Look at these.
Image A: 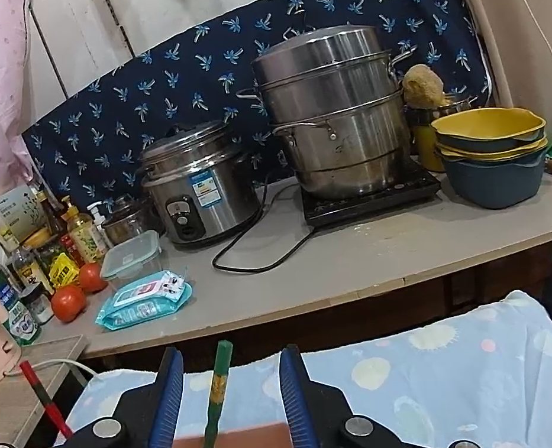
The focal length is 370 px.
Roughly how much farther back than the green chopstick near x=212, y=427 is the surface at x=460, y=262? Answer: 11.7 in.
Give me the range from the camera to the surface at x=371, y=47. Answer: 24.1 in.
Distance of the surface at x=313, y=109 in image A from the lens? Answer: 25.4 in.
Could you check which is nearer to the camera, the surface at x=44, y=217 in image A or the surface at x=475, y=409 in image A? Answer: The surface at x=475, y=409 in image A.
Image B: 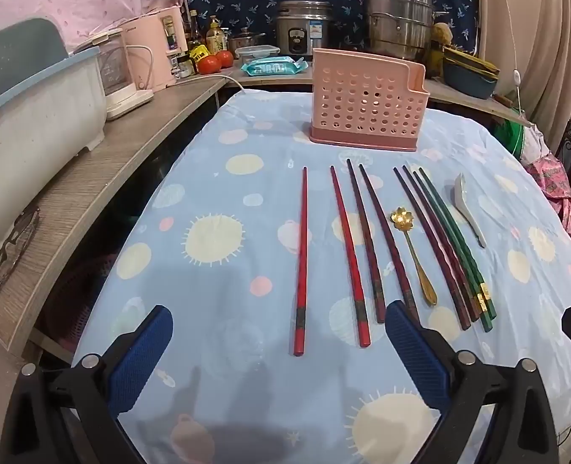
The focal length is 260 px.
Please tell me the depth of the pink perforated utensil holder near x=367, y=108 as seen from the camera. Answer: 13.4 in.
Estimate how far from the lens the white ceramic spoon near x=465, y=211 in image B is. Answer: 10.9 in.
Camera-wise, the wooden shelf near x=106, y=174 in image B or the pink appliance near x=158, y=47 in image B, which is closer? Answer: The wooden shelf.
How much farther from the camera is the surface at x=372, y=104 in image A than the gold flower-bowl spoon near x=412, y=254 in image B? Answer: 15.2 in.
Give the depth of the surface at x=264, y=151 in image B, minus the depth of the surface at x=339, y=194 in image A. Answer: -13.7 in.
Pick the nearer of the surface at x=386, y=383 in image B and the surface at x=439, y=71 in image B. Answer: The surface at x=386, y=383 in image B.
